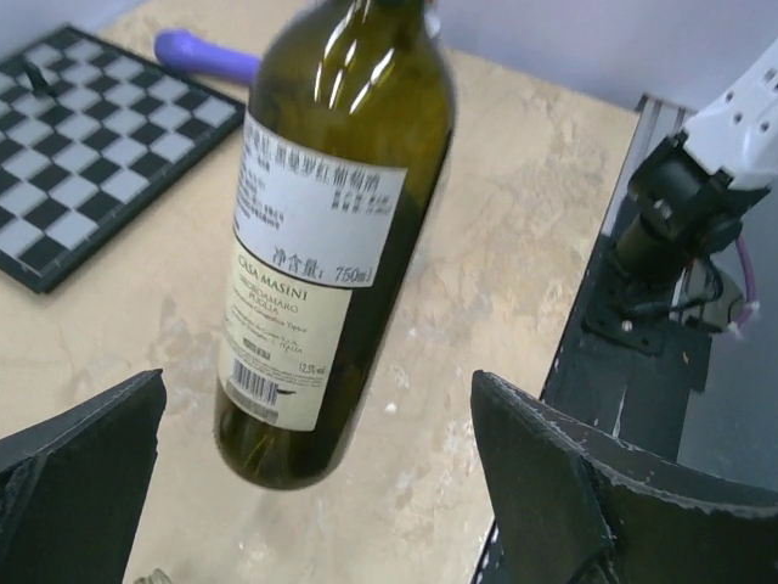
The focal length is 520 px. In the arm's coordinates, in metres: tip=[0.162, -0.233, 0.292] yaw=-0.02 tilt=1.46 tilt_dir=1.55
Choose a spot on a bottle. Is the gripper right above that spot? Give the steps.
Bottle: at (349, 122)
Where the gripper would land: (320, 553)
Error right in the picture ≈ 0.008 m
Error up in the picture ≈ 0.069 m
Picture right, in the arm's axes = (cos(yaw), sin(yaw)) = (cos(-0.02), sin(-0.02)) = (1.000, -0.020)
Picture up, in the arm's axes = (-sin(yaw), cos(yaw)) = (0.020, 1.000)
Move = error right × picture right + error up × picture up = 0.008 × (1.000, -0.020) + 0.069 × (0.020, 1.000) = (0.009, 0.069) m
Target = tip + move = (0.162, -0.233) + (0.009, 0.069) = (0.171, -0.164) m
Distance to move = √(0.009² + 0.069²) = 0.070 m
Lined up (within 0.02 m)? 0.070 ≥ 0.02, so no
